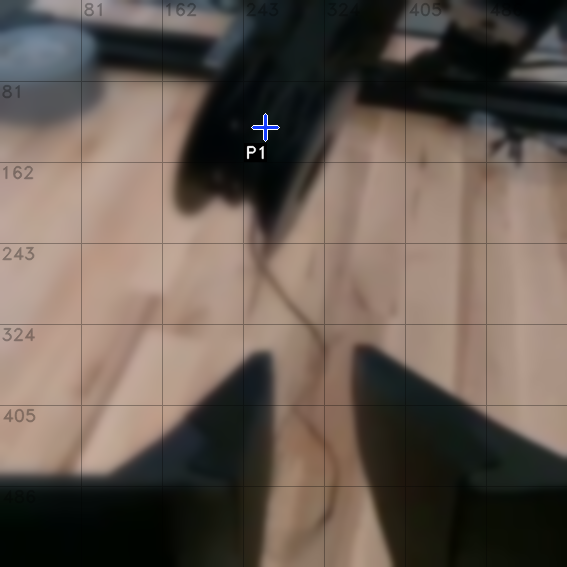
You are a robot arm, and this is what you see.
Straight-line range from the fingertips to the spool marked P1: 82 millimeters.
